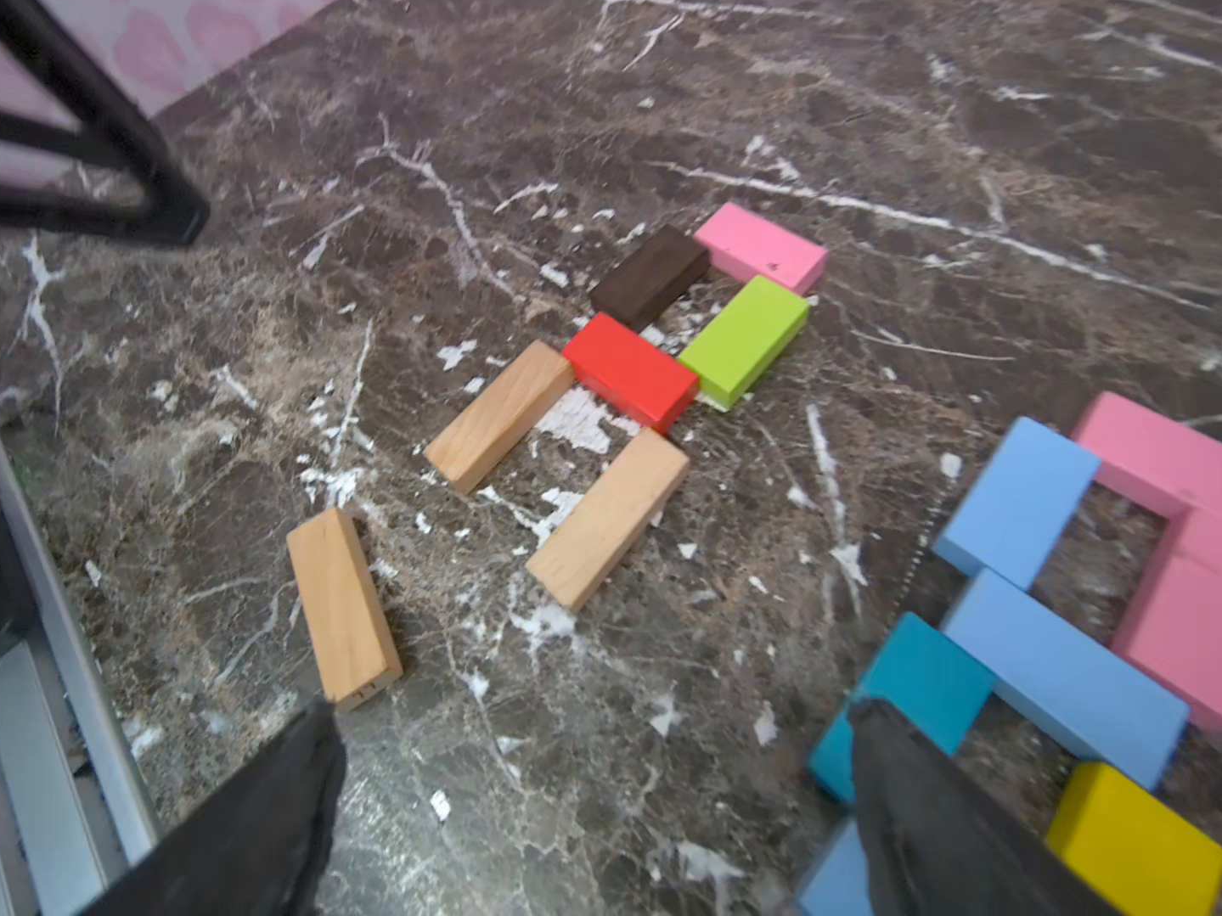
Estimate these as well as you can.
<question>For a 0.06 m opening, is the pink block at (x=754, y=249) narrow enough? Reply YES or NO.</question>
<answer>YES</answer>
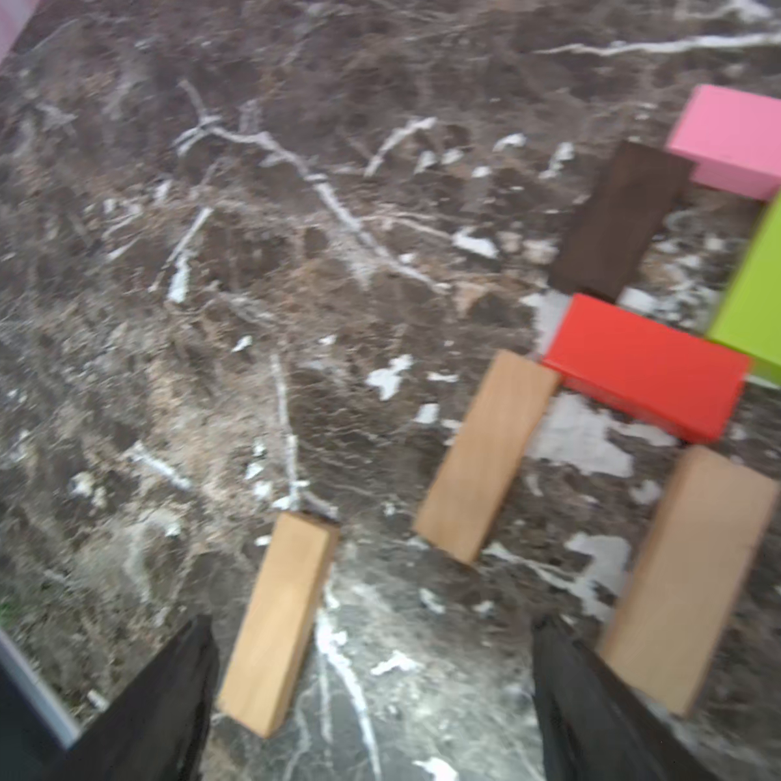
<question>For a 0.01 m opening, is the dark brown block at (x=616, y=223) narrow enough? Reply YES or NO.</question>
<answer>NO</answer>
